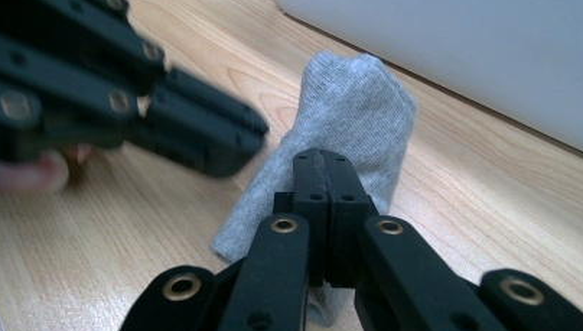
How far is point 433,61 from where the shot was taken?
6.41 inches

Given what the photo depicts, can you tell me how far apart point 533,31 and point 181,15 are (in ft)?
0.694

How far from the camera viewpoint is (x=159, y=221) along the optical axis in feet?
0.421

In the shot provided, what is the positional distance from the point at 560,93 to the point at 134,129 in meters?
0.166

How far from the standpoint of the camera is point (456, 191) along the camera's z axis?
0.438 feet

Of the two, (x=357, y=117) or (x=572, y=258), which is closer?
(x=357, y=117)

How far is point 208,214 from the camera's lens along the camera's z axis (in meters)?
0.130

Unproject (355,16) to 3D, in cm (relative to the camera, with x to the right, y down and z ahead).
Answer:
(3.7, -8.6, 18.0)

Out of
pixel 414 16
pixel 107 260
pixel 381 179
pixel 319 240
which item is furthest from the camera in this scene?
pixel 414 16

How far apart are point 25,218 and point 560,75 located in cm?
22.9

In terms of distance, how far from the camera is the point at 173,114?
0.095 m

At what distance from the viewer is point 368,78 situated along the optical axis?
0.087 meters

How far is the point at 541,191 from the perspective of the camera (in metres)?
0.133

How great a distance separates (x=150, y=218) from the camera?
129 millimetres

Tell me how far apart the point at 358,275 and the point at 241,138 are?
0.058 m

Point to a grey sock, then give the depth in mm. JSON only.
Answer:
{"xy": [348, 116], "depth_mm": 90}

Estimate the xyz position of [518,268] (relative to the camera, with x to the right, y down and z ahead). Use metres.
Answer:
(0.083, 0.038, 0.114)

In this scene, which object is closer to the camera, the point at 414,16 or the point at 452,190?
the point at 452,190
